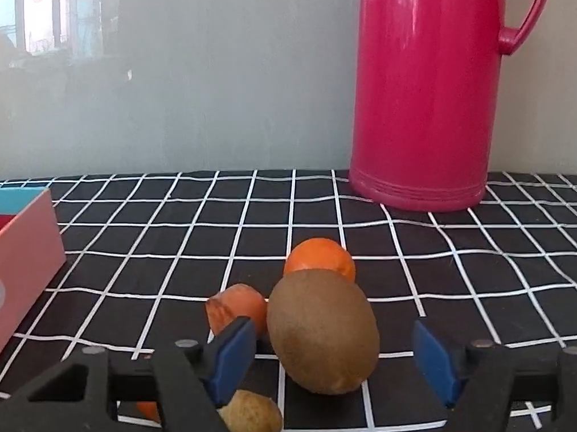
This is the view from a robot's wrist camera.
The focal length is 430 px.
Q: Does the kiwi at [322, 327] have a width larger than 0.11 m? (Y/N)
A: N.
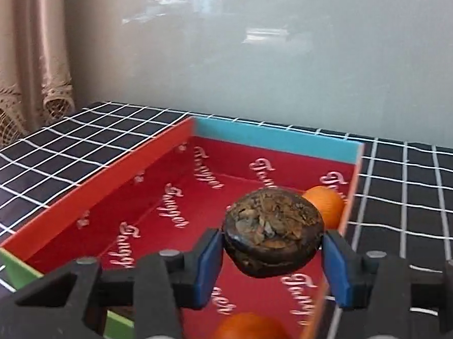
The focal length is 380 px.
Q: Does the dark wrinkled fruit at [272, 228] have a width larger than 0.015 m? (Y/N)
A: Y.
